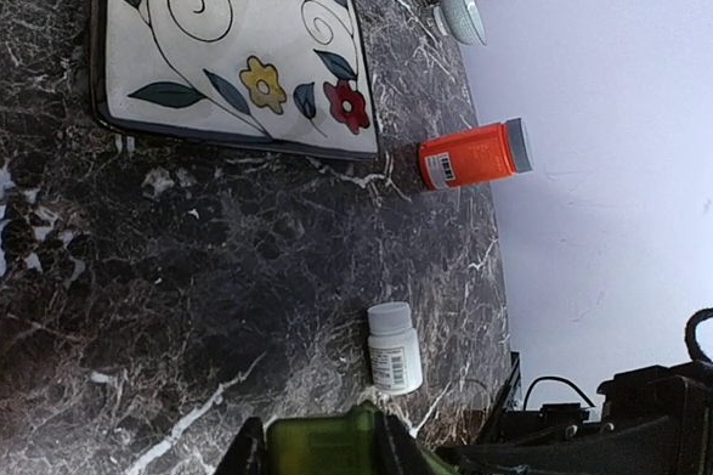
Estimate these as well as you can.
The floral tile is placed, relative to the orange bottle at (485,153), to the left in this shot.
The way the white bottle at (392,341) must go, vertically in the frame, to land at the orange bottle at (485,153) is up.
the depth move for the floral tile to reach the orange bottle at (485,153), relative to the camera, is farther
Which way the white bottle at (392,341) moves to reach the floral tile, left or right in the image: left.
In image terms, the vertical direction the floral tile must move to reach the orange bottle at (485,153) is down.
